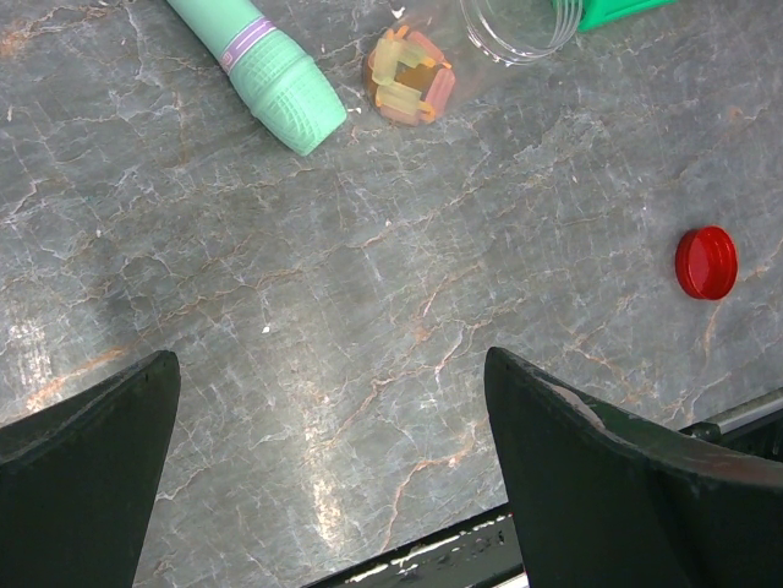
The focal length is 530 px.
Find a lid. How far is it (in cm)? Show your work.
Location: (707, 257)
Edges: (706, 227), (706, 299)
Apparent size = 299 - 227 = 72 px
True size ≈ 6.2 cm
Distance from the camera = focal length · true size / apparent size = 530 · 6.2 / 72 = 45.6 cm
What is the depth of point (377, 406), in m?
0.34
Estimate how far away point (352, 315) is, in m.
0.34
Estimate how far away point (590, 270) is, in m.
0.41
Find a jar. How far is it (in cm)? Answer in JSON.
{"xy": [455, 45], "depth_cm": 27.1}
